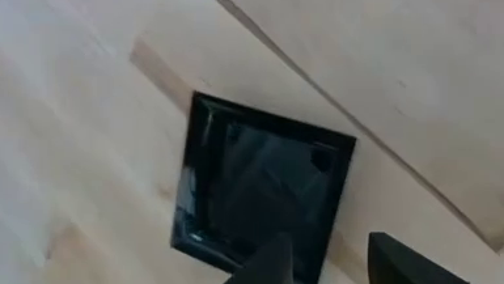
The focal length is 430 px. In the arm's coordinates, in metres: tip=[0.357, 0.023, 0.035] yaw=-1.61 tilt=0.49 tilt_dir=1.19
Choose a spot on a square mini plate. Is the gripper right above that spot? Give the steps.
Square mini plate: at (262, 199)
Going straight down, the gripper lands at: (385, 216)
Gap right in the picture: about -0.045 m
Gap up in the picture: about 0.003 m
Picture right, in the arm's axes = (cos(yaw), sin(yaw)) = (cos(-1.61), sin(-1.61)) = (-0.039, -0.999)
Picture up, in the arm's axes = (-sin(yaw), cos(yaw)) = (0.999, -0.039)
Move = gap right * picture right + gap up * picture up = -0.045 * (-0.039, -0.999) + 0.003 * (0.999, -0.039) = (0.005, 0.045) m
Target = tip + move = (0.357, 0.023) + (0.005, 0.045) = (0.362, 0.068) m
Distance to move = sqrt(0.005^2 + 0.045^2) = 0.045 m
Lined up (within 0.02 m)? 0.045 >= 0.02, so no
